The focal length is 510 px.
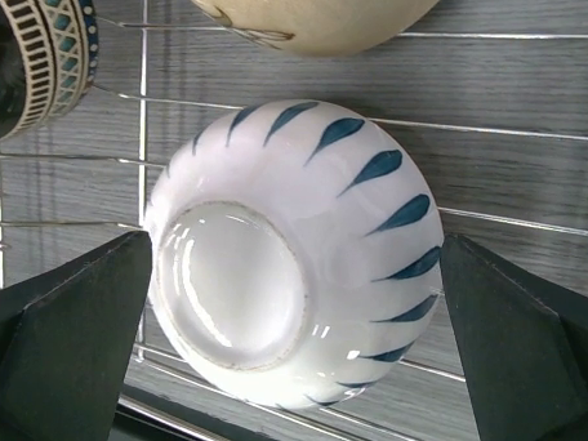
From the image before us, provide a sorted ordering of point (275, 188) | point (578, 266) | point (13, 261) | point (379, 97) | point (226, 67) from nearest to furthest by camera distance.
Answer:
1. point (275, 188)
2. point (578, 266)
3. point (379, 97)
4. point (226, 67)
5. point (13, 261)

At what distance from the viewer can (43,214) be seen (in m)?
0.316

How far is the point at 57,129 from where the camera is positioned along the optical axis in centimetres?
29.4

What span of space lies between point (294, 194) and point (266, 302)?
0.034m

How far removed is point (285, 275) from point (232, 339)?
29mm

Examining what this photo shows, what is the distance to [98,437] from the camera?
0.117m

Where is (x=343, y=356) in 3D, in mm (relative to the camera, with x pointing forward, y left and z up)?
(156, -15, -41)

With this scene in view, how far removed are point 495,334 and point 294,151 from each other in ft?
0.255

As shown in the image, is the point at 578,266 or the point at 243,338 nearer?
the point at 243,338

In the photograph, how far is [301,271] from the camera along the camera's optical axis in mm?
153

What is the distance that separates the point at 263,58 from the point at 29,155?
0.565ft

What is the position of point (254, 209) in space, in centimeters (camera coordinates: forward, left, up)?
(15.3, 1.2, 0.3)

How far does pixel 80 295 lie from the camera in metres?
0.104

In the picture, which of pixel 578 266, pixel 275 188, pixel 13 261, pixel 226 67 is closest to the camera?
pixel 275 188

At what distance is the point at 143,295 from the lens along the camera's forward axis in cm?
14.5

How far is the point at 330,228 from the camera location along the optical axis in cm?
15.2

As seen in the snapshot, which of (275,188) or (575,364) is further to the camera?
(275,188)

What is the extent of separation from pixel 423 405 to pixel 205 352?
11.0cm

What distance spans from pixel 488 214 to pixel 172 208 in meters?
0.119

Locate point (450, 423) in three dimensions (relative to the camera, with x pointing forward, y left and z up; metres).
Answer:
(0.222, -0.068, -0.087)

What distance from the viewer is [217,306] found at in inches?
6.42

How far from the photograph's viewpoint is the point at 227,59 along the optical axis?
234 millimetres

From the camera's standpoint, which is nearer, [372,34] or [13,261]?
[372,34]
